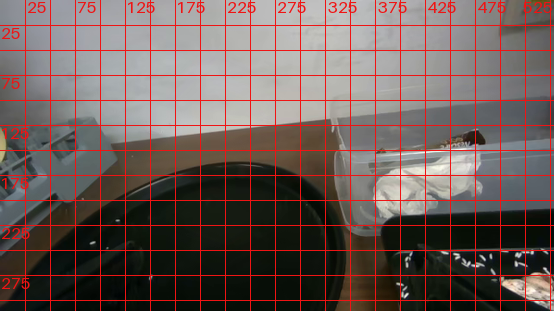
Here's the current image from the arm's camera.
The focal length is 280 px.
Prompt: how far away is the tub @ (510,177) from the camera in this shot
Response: Maybe 25.9 centimetres.

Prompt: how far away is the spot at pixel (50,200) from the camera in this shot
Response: I'd estimate 46.7 centimetres.

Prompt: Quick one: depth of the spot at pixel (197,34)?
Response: The depth is 55.5 centimetres.

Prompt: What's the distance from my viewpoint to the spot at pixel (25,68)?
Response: It's about 63.3 centimetres away.

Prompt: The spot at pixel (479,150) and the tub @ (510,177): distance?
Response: Roughly 5.0 centimetres in a straight line.

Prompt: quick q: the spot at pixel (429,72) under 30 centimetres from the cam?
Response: No.

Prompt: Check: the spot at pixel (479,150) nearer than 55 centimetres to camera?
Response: Yes.

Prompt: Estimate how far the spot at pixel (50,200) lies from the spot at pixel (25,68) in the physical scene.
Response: Approximately 37.3 centimetres.

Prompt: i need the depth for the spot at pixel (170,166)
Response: 54.7 centimetres or so.

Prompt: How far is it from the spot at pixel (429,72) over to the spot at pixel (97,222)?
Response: Around 62.8 centimetres.

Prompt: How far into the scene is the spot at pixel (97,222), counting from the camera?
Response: Maybe 40.4 centimetres.

